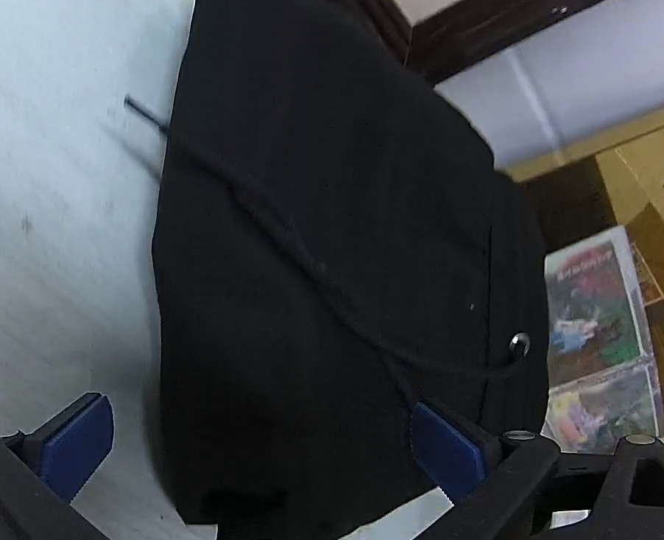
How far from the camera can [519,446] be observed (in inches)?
3.83

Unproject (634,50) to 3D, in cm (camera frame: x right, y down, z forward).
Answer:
(26.6, -18.5, 39.4)

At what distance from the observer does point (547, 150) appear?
0.49 meters

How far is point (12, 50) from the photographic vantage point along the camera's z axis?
0.560 ft

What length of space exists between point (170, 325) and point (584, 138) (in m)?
0.44

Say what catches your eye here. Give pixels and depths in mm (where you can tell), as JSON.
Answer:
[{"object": "drawstring", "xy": [260, 220], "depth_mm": 199}, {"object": "black garment", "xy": [319, 257]}]

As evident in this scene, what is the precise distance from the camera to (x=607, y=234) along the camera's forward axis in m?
0.41

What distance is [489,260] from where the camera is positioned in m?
0.32

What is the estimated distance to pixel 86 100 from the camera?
0.20 m

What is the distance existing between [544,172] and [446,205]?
0.712 ft

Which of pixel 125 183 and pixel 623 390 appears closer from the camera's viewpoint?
pixel 125 183

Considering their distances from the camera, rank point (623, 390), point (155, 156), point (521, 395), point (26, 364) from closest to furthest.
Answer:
point (26, 364) → point (155, 156) → point (521, 395) → point (623, 390)

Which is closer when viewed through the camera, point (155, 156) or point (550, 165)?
point (155, 156)

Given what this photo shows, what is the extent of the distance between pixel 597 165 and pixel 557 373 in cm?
21.1

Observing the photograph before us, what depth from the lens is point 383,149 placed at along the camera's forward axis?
260 millimetres

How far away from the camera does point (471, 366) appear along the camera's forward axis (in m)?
0.28

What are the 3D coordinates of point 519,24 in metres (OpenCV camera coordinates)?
(0.133, -0.167, 0.338)

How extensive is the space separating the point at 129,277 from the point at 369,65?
15.1 centimetres
